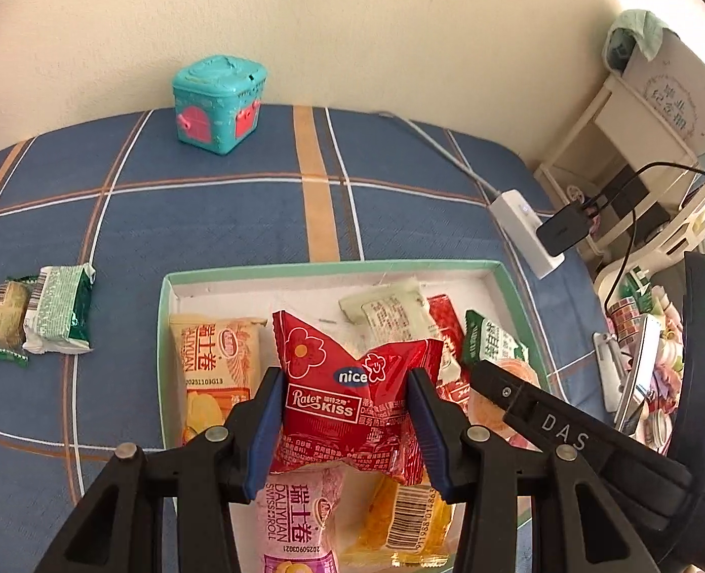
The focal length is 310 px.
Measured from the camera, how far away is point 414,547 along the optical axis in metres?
0.124

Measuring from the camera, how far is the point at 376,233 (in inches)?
11.05

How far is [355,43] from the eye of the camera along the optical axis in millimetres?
299

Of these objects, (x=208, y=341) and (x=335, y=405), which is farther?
(x=208, y=341)

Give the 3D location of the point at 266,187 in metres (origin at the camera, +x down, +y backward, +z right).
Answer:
(-0.091, -0.269, -0.079)

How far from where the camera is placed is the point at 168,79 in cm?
26.8

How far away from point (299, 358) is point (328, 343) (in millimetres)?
13

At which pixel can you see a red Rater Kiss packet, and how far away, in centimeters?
[353,394], 10.6 centimeters

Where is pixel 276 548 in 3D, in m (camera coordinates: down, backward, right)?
(0.137, -0.117, -0.039)

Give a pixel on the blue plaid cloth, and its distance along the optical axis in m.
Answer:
(244,212), 0.250 m

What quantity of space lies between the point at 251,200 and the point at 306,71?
208 millimetres

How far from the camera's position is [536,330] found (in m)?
0.294

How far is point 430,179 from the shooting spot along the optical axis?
1.149 ft

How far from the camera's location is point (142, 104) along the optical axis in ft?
0.914

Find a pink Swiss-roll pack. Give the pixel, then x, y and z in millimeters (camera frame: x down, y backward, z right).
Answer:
[297, 531], at (127, -124, -28)

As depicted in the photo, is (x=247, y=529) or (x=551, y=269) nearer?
(x=247, y=529)

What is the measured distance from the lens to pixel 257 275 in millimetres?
206

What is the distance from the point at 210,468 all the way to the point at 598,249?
2.022 ft

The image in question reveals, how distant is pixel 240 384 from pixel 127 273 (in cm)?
13.6

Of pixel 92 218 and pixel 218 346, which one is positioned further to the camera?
pixel 92 218

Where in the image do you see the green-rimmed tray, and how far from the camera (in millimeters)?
(165,353), 161 millimeters
